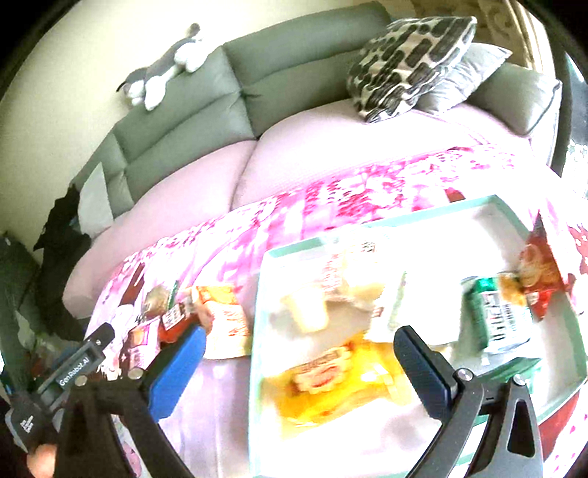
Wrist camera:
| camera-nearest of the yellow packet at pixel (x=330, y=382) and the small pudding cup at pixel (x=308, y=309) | the yellow packet |
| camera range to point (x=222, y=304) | 22.4 centimeters |
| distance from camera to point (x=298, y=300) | 18.9 centimeters |
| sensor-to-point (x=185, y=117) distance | 79.4 centimeters |
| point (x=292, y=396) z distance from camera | 13.2 centimeters |
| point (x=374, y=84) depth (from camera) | 39.0 centimeters |
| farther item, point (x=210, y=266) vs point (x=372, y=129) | point (x=372, y=129) |
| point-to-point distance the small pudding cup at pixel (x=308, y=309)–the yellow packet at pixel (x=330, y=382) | 7.3 centimeters |
